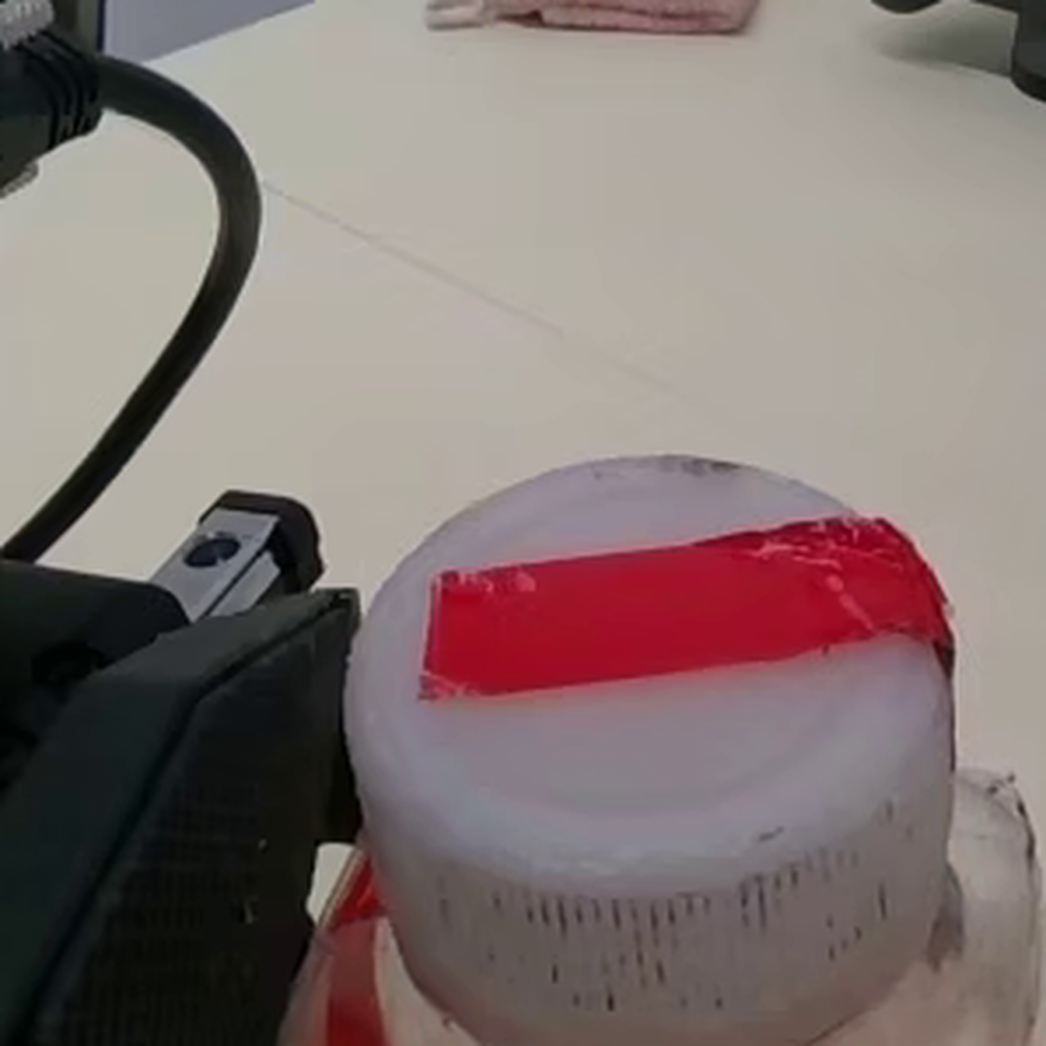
The estimate for the length of the red strip @ column 802, row 589 is 36mm.
